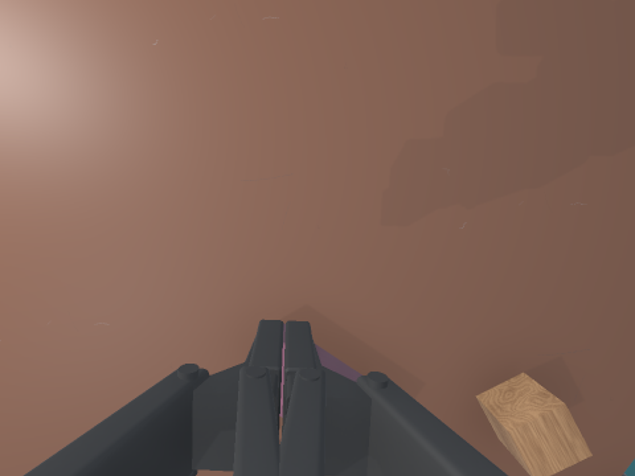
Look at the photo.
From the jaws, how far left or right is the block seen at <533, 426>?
right: 14.0 cm
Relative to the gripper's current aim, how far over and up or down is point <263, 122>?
left: 1.4 cm; up: 9.7 cm
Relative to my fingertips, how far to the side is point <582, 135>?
right: 18.4 cm
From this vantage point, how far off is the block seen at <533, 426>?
19.4 cm
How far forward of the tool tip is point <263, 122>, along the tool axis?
11.2 cm
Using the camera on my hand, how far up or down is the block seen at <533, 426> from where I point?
down: 7.9 cm
